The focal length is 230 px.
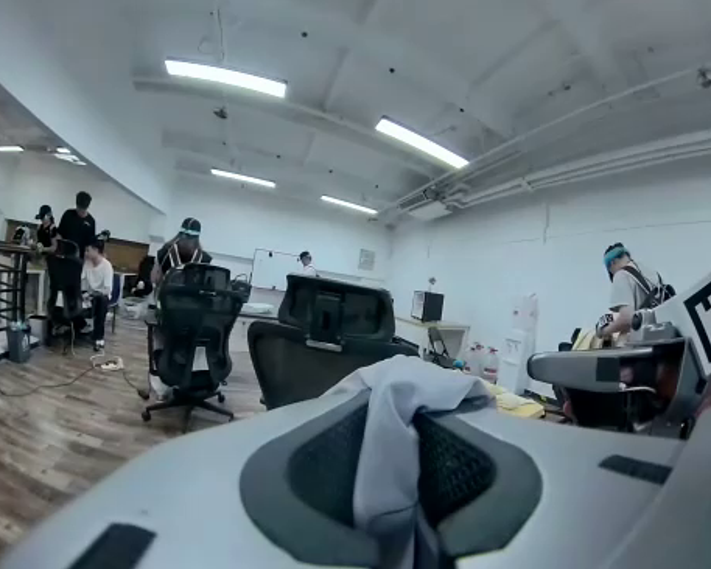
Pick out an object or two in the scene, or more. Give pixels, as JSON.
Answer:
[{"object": "cloth", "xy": [392, 440]}]

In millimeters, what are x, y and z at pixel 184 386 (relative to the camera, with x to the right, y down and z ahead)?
(-1096, 652, 1289)

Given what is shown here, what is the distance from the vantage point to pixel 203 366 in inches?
54.80

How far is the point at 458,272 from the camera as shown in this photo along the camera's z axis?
13.604 ft

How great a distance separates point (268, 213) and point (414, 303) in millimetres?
3920

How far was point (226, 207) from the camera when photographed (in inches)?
195.74

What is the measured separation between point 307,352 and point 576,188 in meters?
3.69

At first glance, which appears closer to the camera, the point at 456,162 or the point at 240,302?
the point at 240,302

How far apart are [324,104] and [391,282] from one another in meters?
4.50

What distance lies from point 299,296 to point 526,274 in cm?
341.1

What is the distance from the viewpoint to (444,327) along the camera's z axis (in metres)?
3.41

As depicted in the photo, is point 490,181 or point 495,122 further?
point 490,181

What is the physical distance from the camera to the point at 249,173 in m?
4.67

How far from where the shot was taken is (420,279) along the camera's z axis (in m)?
5.16

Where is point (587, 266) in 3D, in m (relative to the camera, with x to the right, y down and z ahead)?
(2.777, -0.183, 2.052)

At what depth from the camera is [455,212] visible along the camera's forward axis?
14.329ft

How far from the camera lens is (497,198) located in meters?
3.13

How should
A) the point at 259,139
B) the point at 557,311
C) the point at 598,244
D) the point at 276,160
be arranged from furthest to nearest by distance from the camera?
the point at 276,160, the point at 259,139, the point at 557,311, the point at 598,244
